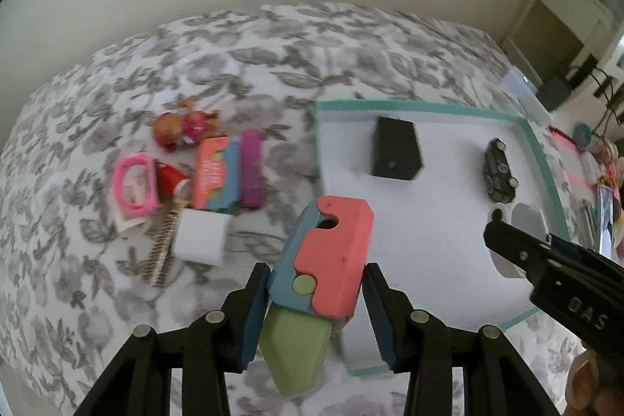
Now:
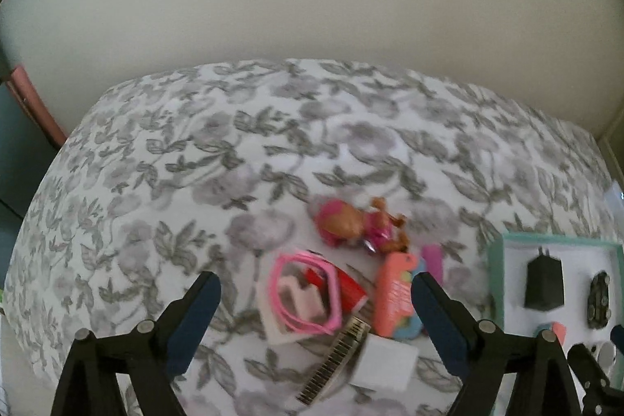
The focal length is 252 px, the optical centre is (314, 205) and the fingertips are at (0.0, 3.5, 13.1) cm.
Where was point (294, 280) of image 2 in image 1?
[135, 180]
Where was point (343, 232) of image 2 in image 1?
[164, 134]
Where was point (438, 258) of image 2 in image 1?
[256, 138]
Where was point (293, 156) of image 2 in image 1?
[146, 96]
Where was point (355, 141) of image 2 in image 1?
[195, 70]
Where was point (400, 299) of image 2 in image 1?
[211, 175]
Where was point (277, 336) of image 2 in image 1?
[122, 225]
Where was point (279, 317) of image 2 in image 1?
[121, 209]
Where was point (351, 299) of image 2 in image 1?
[171, 184]
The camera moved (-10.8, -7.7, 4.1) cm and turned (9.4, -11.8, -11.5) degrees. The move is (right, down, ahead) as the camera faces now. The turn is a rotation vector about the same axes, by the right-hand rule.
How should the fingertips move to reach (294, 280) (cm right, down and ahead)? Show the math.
Match in image 1: (135, 180)
Lens distortion: too large to triangulate
Depth ≈ 19.0 cm
Right of the camera ≈ -1.6 cm
Down from the camera ≈ 5.8 cm
Offset = (right, down, depth) − fingertips = (-1.6, 5.8, 19.0) − (0.0, 3.5, 13.1) = (-1.6, 2.3, 5.9) cm
Between the fingers? no
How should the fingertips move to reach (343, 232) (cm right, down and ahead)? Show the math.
Match in image 1: (164, 134)
Lens distortion: too large to triangulate
Depth ≈ 19.6 cm
Right of the camera = (x − centre x) × depth ÷ focal length = (343 − 314) × 19.6 ÷ 252 = 2.3 cm
Down from the camera = (y − centre y) × depth ÷ focal length = (232 − 205) × 19.6 ÷ 252 = 2.1 cm
Offset = (right, down, depth) − fingertips = (2.3, 2.1, 19.6) − (0.0, 3.5, 13.1) = (2.3, -1.4, 6.5) cm
Between the fingers? no
